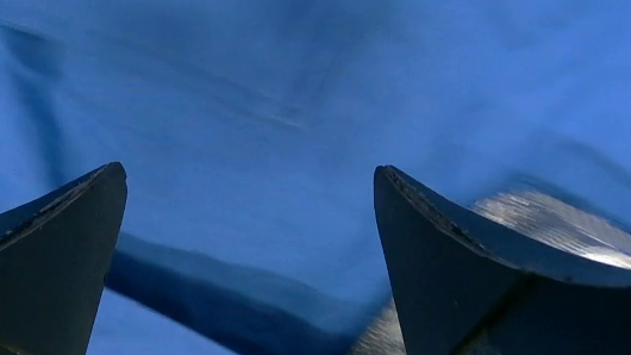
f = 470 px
Counting only the direction the gripper points, the blue cloth at [254, 16] is ahead of the jaw tips by 0.08 meters.
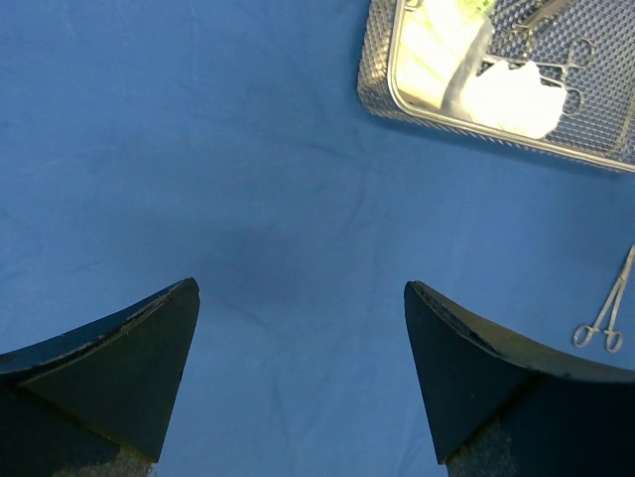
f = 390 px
Counting only the direction the gripper points, the tray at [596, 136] is ahead of the jaw tips by 0.27 meters.
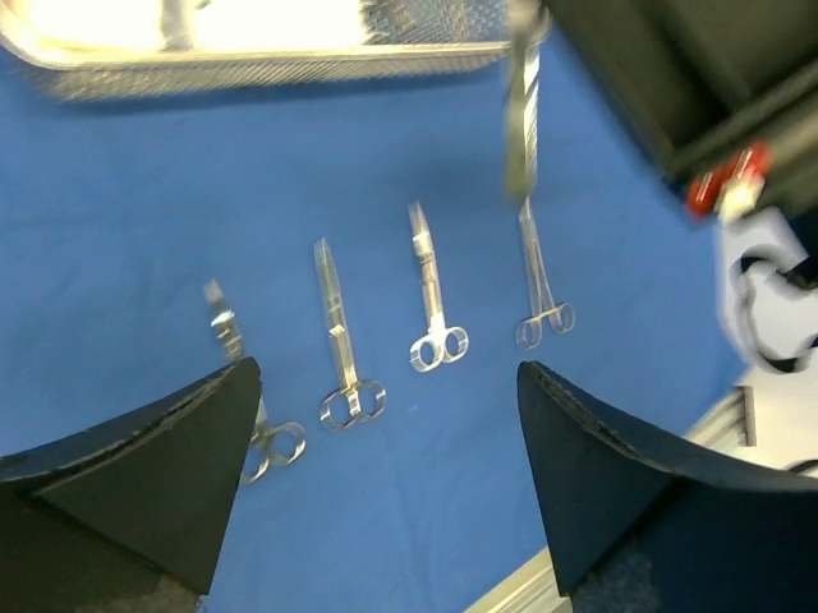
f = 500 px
Counting only the direction the gripper points, the tray at [83, 50] is ahead of the jaw tips by 0.18 meters.
